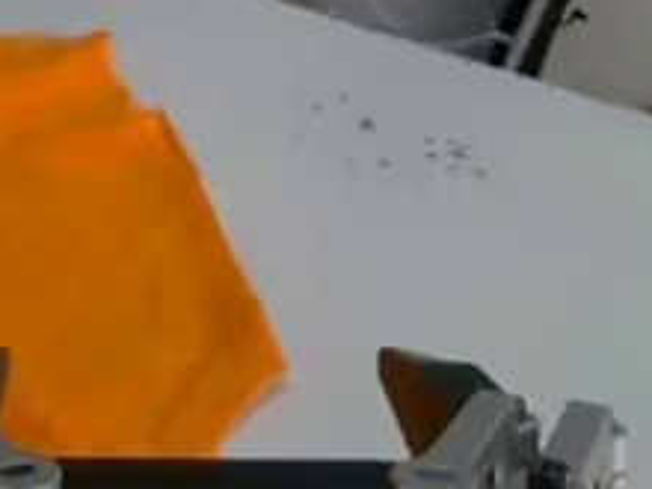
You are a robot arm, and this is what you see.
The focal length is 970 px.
- depth reading for the point at (x=617, y=360): 46.9 centimetres
- depth reading for the point at (x=277, y=155): 51.3 centimetres
- depth reading for the point at (x=42, y=443): 31.0 centimetres
- depth reading for the point at (x=203, y=120): 51.9 centimetres
- depth reading for the point at (x=484, y=197): 55.1 centimetres
